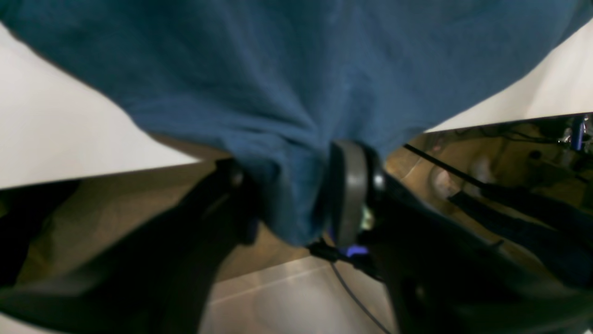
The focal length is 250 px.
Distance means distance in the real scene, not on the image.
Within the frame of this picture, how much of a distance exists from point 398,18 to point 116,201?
985mm

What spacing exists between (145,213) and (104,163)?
2.938 ft

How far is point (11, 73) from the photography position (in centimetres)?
10.2

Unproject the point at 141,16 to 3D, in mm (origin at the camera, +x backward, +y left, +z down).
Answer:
(-105, 67, -64)

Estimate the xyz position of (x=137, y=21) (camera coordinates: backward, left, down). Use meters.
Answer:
(-0.104, 0.069, -0.062)

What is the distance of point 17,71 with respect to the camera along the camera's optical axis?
0.335ft

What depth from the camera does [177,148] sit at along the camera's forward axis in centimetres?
13.9

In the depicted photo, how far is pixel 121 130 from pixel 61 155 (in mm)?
30

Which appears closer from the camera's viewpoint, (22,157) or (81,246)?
(22,157)

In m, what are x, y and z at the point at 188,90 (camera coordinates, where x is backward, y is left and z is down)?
(-0.112, 0.050, -0.035)

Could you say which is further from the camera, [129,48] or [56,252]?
[56,252]

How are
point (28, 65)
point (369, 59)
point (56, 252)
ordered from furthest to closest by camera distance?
point (56, 252) > point (369, 59) > point (28, 65)

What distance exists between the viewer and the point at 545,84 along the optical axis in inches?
9.59

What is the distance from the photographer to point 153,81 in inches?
4.27

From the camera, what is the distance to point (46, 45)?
9.8 cm

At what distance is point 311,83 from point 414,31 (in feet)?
0.298

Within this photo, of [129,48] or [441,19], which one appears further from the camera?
[441,19]

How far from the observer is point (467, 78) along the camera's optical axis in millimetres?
180

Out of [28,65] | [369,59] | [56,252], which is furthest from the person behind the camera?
[56,252]

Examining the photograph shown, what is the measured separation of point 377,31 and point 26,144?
0.622 ft

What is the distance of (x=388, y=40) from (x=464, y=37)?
0.063m

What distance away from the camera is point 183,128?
113 mm

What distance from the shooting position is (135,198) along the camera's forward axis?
0.856 metres
